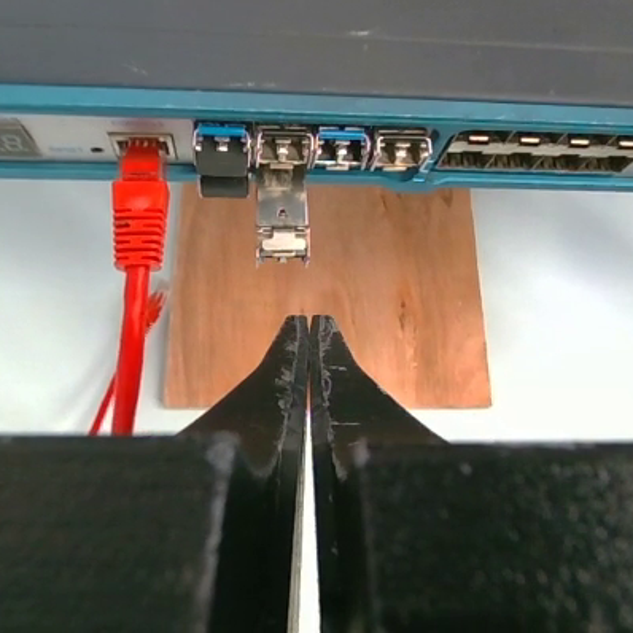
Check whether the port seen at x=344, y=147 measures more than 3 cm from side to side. No.
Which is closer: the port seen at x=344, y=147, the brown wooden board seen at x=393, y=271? port
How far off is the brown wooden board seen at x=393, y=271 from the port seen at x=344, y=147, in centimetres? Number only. 30.1
